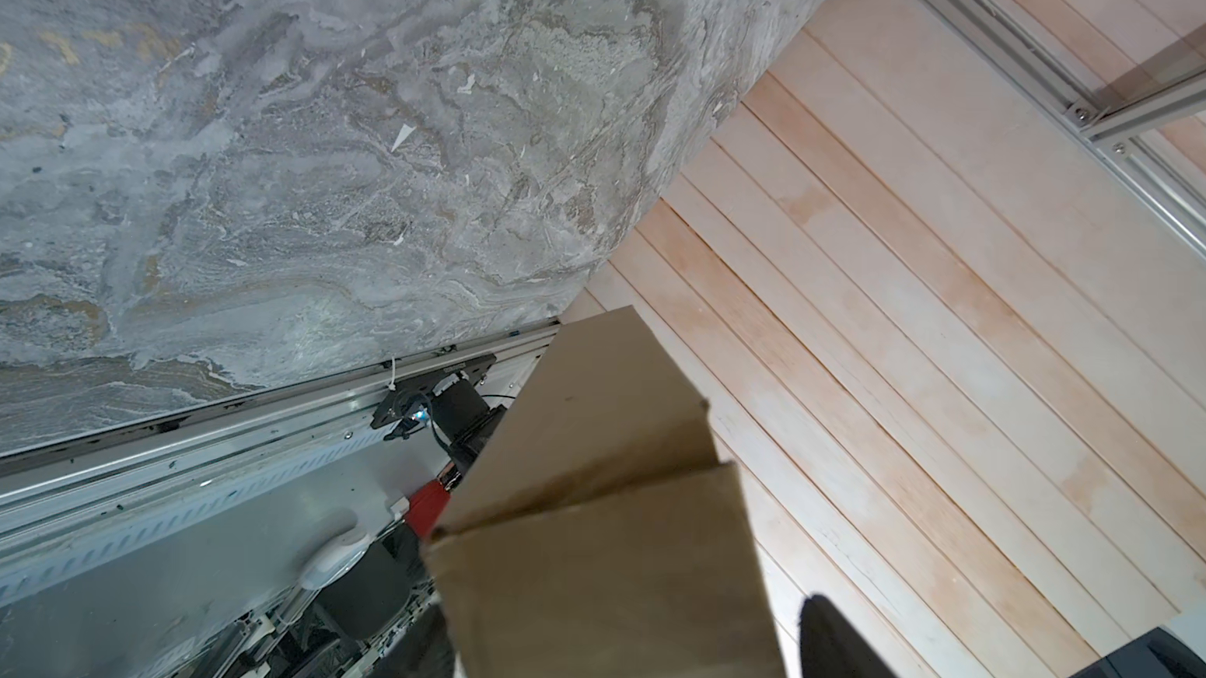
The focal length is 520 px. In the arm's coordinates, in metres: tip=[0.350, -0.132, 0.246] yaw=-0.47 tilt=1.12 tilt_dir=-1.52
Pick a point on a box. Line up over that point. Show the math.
Box: at (606, 574)
Going straight down, the gripper lands: above the picture
Error right in the picture: about 0.008 m
Error up in the picture: about 0.016 m (as if seen from straight overhead; perspective puts the point's pixel below the landing spot)
Picture right, in the arm's axes = (cos(yaw), sin(yaw)) = (cos(-0.47), sin(-0.47)) = (0.892, -0.453)
Picture up, in the arm's axes = (-sin(yaw), cos(yaw)) = (0.453, 0.892)
Move = error right * picture right + error up * picture up = 0.008 * (0.892, -0.453) + 0.016 * (0.453, 0.892) = (0.014, 0.011) m
Goal = tip + move = (0.350, -0.132) + (0.014, 0.011) = (0.364, -0.121) m
Distance to move = sqrt(0.014^2 + 0.011^2) = 0.018 m
Lined up before the move (within 0.02 m)? 0.018 < 0.02, so yes
